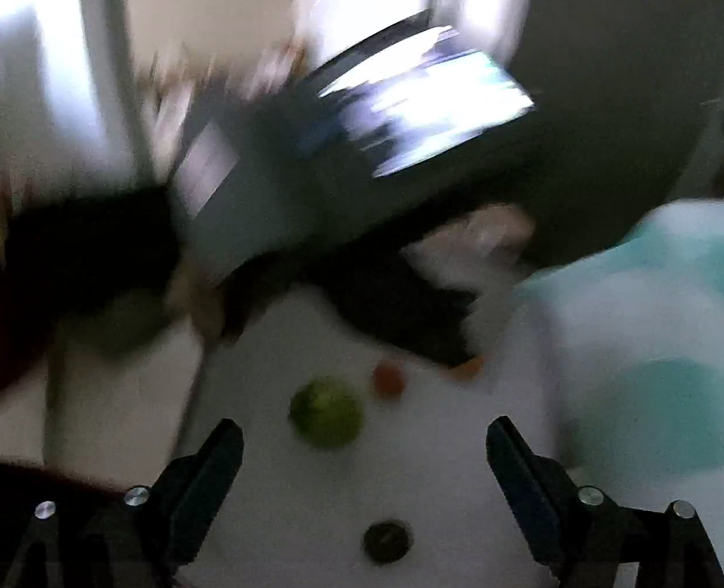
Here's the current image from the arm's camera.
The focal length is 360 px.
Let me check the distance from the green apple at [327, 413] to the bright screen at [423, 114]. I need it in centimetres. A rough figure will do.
about 27 centimetres
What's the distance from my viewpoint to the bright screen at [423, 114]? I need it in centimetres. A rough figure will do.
about 10 centimetres
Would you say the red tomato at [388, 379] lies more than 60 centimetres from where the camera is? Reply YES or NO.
NO
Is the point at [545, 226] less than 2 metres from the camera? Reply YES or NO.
YES
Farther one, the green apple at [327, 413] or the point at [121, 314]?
the green apple at [327, 413]
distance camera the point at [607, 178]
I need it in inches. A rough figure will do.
about 25 inches
